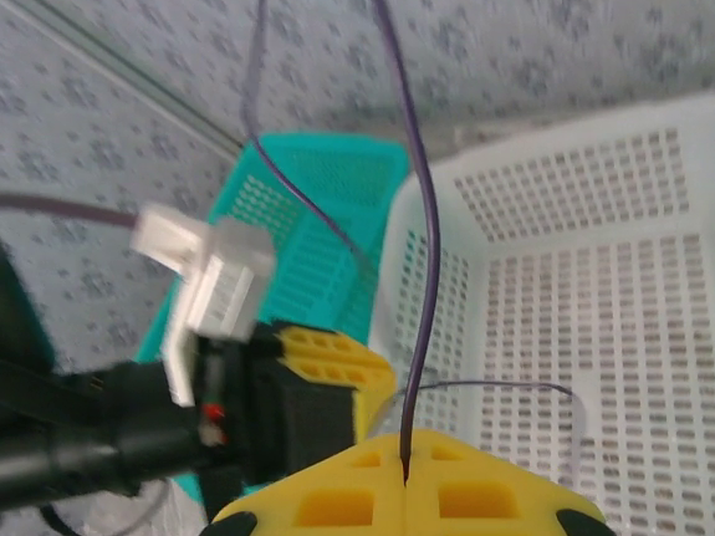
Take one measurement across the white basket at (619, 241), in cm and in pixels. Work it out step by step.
Physical size ≈ 27.2 cm
Edges: (606, 113), (606, 514)
Size in the image = 514 - 113 = 401 px
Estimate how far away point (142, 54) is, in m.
0.67
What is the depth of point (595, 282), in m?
0.39
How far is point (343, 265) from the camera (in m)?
0.56
